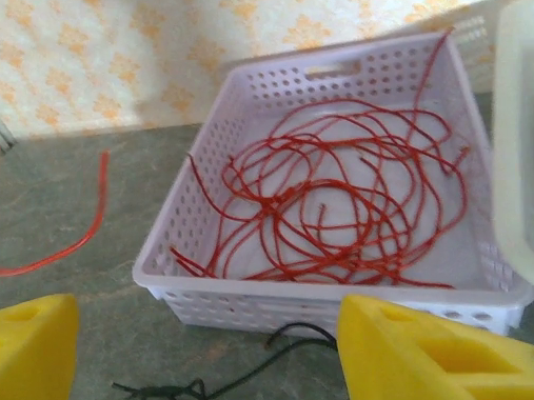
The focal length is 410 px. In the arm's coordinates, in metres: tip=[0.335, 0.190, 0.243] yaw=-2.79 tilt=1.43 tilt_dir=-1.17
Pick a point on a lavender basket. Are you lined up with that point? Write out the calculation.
Lavender basket: pixel (235, 302)
Spot straight below the gripper: below the picture
Offset right in the picture ~ -0.039 m
Offset up in the picture ~ 0.132 m
Picture right, in the arm's axes = (cos(yaw), sin(yaw)) = (cos(-2.79), sin(-2.79)) = (-0.939, -0.344)
Picture up, in the arm's axes = (-sin(yaw), cos(yaw)) = (0.344, -0.939)
Move = offset right * picture right + offset up * picture up = -0.039 * (-0.939, -0.344) + 0.132 * (0.344, -0.939) = (0.082, -0.111) m
Goal = tip + move = (0.335, 0.190) + (0.082, -0.111) = (0.417, 0.079) m
Distance to move = sqrt(0.082**2 + (-0.111)**2) = 0.138 m
Lined up (within 0.02 m)? 0.138 >= 0.02, so no
